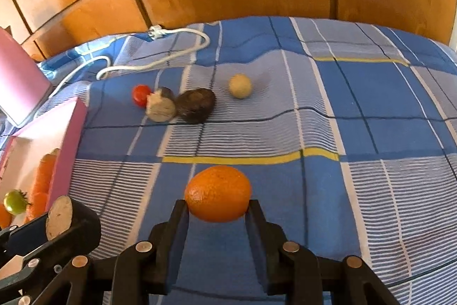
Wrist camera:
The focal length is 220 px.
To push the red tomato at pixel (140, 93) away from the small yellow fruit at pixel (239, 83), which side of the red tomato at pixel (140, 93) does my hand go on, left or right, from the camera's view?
right
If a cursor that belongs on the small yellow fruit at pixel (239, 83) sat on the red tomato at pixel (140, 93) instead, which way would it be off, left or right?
left
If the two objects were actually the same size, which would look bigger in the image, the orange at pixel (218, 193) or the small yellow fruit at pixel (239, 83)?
the orange
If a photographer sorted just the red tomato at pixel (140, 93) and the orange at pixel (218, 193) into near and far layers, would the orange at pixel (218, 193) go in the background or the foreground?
the foreground
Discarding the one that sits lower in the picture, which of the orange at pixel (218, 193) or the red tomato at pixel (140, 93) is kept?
the red tomato
